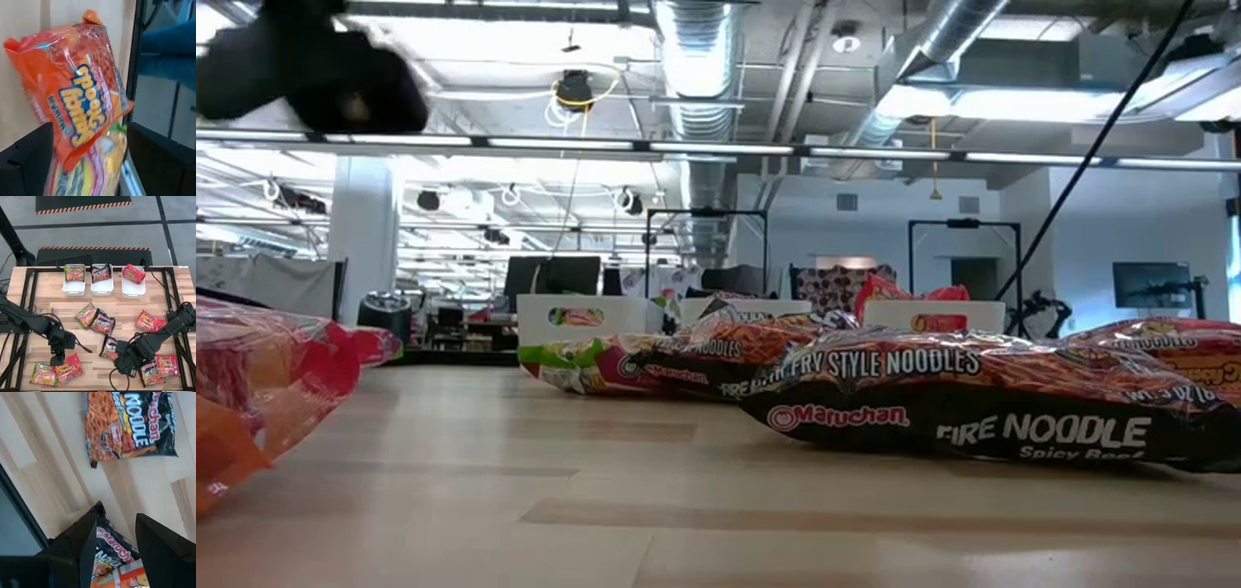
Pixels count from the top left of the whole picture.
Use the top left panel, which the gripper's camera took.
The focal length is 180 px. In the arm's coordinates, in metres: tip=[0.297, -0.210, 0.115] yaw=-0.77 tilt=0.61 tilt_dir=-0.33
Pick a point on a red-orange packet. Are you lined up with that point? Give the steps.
Red-orange packet: at (72, 93)
Where the gripper would land if it went straight down: (43, 113)
Error right in the picture ≈ 0.027 m
Error up in the picture ≈ 0.019 m
Picture right, in the arm's axes = (cos(yaw), sin(yaw)) = (cos(-0.77), sin(-0.77)) = (0.718, -0.696)
Picture up, in the arm's axes = (-sin(yaw), cos(yaw)) = (0.696, 0.718)
Move = error right * picture right + error up * picture up = 0.027 * (0.718, -0.696) + 0.019 * (0.696, 0.718) = (0.033, -0.005) m
Goal = tip + move = (0.297, -0.210) + (0.033, -0.005) = (0.330, -0.215) m
Length of the move = sqrt(0.033^2 + (-0.005)^2) = 0.033 m
Lined up (within 0.02 m)? 0.033 >= 0.02, so no
